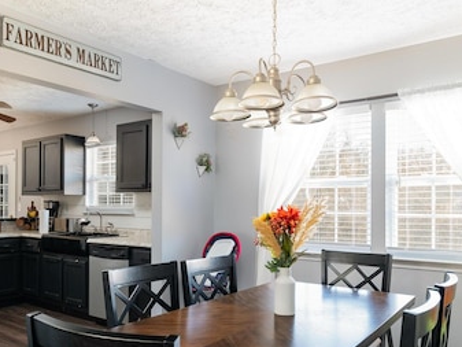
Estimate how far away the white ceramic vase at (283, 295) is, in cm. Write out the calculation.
Opposite edges: (284, 267), (284, 316)
Actual size ≈ 23.4 cm
Size in the image = 316 − 267 = 49 px
Focal length ≈ 400 px
Depth = focal length × actual size ÷ size in the image = 400 × 23.4 ÷ 49 = 191.0 cm
